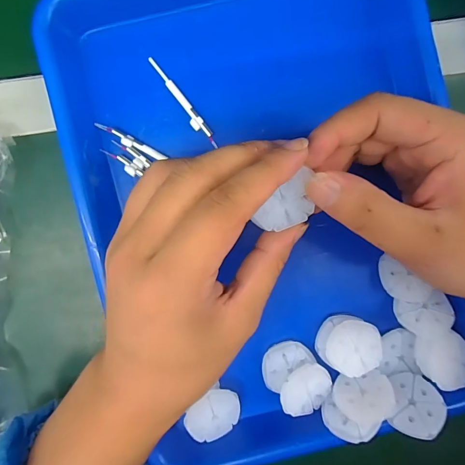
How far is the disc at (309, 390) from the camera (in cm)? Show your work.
Opposite edges: (305, 363), (305, 415)
Real span ≈ 3.6 cm
Span in pixels = 415 - 363 = 52 px
Focal length ≈ 350 px
Distance = focal length · real span / span in pixels = 350 · 3.6 / 52 = 24.2 cm
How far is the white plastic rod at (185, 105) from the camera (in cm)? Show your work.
Opposite edges: (149, 57), (216, 148)
Real span ≈ 7.9 cm
Span in pixels = √((216 - 149)² + (148 - 57)²) = 113 px
Distance = focal length · real span / span in pixels = 350 · 7.9 / 113 = 24.5 cm
